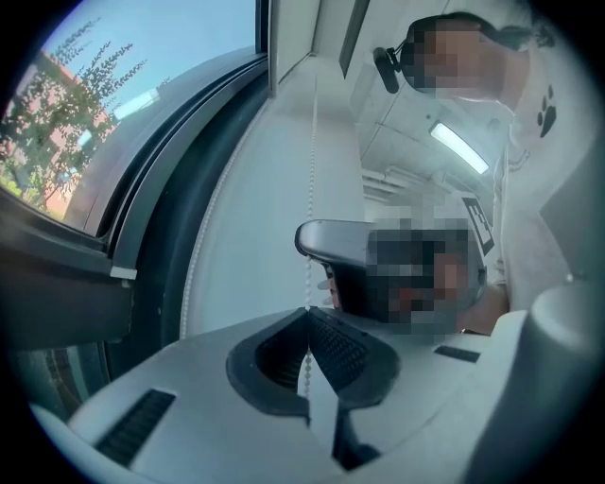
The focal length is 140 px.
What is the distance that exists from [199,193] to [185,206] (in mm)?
27

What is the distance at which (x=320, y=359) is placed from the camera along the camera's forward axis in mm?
88

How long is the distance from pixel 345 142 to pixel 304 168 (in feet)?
0.374

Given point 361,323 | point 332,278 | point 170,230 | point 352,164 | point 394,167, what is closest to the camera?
point 361,323

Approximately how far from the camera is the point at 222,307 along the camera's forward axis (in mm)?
154

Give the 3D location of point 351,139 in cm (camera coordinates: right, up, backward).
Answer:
(9.8, 20.9, -25.1)

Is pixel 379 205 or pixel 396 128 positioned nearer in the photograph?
pixel 396 128

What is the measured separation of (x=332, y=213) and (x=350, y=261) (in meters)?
0.125

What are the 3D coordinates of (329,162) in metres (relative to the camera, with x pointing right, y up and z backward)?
(0.045, 0.137, -0.228)

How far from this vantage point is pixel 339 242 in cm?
8.9

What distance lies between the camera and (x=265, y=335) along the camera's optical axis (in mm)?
69

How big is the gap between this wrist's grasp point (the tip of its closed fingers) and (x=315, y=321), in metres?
0.016

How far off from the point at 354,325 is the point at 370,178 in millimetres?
2077

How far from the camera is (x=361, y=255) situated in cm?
8.4

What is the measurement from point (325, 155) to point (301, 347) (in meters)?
0.275

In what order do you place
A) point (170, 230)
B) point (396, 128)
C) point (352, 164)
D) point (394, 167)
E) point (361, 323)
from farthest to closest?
point (394, 167) → point (396, 128) → point (352, 164) → point (170, 230) → point (361, 323)

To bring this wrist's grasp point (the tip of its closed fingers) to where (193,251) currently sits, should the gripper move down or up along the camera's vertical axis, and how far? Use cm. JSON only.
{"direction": "up", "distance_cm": 3.8}

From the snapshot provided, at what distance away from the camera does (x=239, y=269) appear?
16.7 cm

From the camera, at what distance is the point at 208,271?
160 millimetres

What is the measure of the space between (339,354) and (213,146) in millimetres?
286

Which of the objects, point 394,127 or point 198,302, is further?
point 394,127

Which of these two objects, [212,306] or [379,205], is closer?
[212,306]

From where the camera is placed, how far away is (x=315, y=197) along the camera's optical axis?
209 mm

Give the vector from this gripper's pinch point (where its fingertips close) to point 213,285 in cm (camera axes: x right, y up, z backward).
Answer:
(-12.2, -0.4, -4.8)

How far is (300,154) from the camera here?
0.757 feet

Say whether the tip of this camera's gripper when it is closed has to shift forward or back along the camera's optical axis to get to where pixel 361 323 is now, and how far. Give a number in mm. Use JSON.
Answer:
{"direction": "back", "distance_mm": 32}

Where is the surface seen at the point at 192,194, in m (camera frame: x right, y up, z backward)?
(-0.147, 0.061, -0.155)
